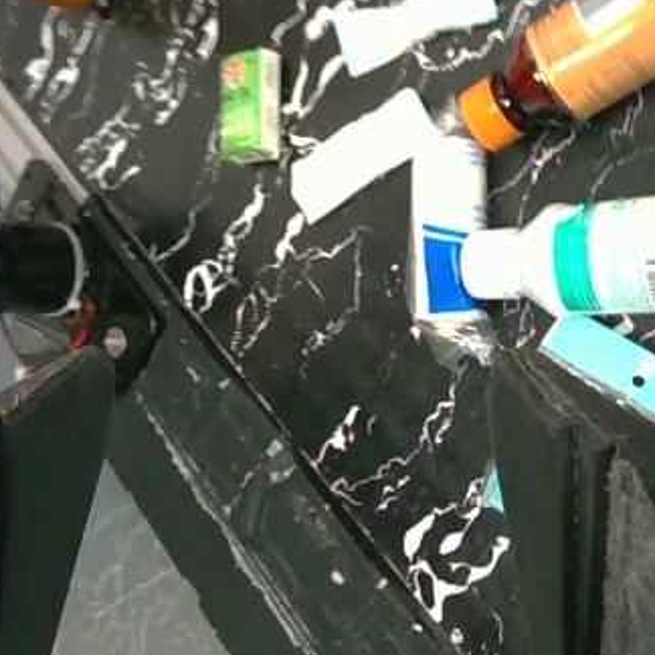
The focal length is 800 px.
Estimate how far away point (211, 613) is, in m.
0.466
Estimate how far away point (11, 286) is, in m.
0.484
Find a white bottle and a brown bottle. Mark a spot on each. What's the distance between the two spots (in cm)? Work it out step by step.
White bottle: at (645, 253), depth ≈ 27.8 cm
Brown bottle: at (639, 21), depth ≈ 28.4 cm
Gap across the image ≈ 8.4 cm
Depth gap = 28.4 - 27.8 = 0.6 cm
Distance = √(gap across the image² + depth gap²) = √(8.4² + 0.6²) = 8.4 cm
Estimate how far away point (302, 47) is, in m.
0.441
